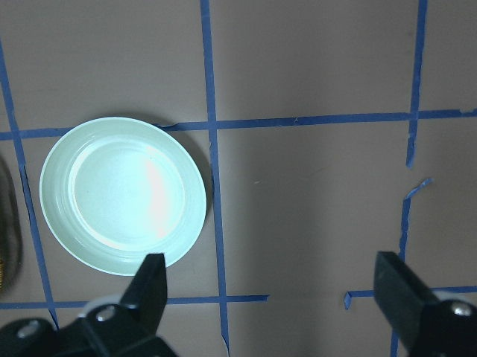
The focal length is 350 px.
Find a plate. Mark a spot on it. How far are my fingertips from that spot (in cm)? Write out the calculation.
Where the fingertips would meet: at (269, 261), depth ≈ 15.9 cm
Plate: at (123, 191), depth ≈ 43.0 cm
Forward = object depth - fingertip depth = 43.0 - 15.9 = 27.1 cm
Right of the fingertips ≈ -16.1 cm
Down from the fingertips ≈ -2.1 cm
Total distance = √(forward² + right² + down²) = √(27.1² + (-16.1)² + (-2.1)²) = 31.6 cm
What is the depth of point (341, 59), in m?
0.39
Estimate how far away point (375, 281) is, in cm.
14.6
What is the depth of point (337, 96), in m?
0.40
